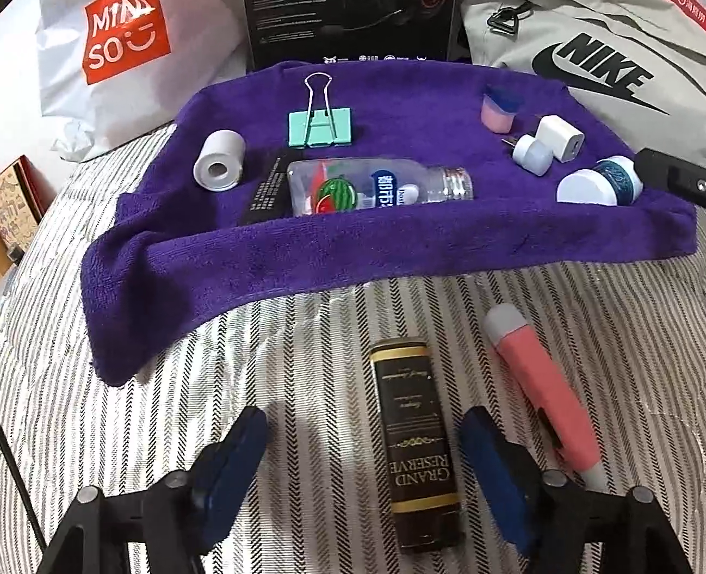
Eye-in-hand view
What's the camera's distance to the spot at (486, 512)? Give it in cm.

That's 9.1 cm.

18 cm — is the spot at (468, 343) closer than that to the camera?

Yes

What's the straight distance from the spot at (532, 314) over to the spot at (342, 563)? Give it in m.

0.130 m

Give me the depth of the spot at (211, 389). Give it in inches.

The camera is 4.9 in from the spot at (211, 389).

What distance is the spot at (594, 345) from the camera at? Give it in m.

I'd say 0.126 m.

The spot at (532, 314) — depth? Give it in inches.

Maybe 5.4 in.

